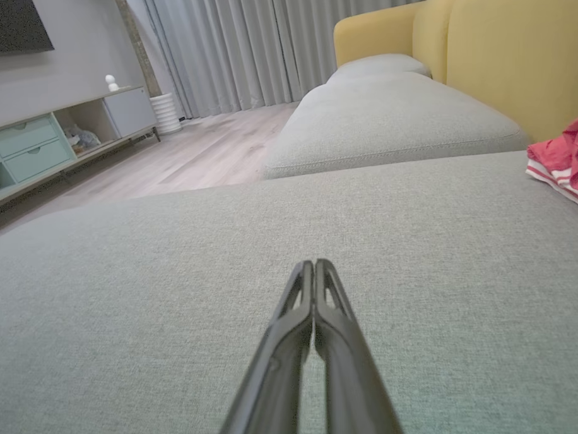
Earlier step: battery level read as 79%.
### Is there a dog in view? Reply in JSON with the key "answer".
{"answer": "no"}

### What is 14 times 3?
It's 42.

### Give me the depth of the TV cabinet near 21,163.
73.8 inches

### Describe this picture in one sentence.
A gripper points over a grey sofa with a yellow back and a red cloth on it, in a room with grey curtains, a low cabinet and a pale wood-look floor.

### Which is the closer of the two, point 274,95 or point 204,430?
Point 204,430

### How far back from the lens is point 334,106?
34.8 inches

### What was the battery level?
The battery level was 79%.

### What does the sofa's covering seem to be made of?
It seems to be made of woven fabric.

